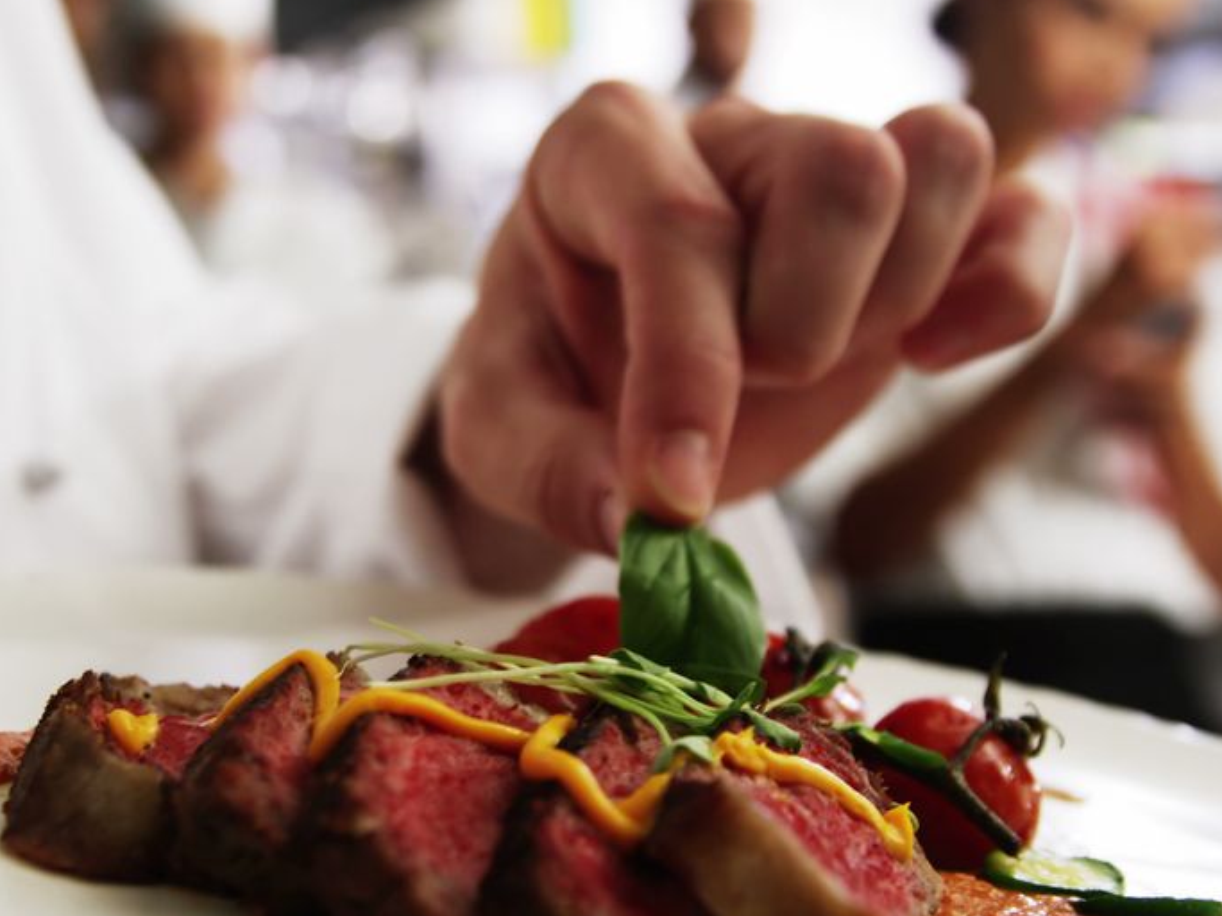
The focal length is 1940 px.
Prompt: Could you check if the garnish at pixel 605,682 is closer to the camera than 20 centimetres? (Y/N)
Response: N

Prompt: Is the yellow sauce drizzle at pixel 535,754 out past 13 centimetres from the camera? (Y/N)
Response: Y

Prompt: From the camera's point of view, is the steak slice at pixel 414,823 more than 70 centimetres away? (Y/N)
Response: N

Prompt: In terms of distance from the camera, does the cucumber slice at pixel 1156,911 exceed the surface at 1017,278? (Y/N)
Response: N

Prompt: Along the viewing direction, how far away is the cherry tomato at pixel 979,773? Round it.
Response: 35 centimetres

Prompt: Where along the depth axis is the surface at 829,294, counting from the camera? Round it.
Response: 37 centimetres

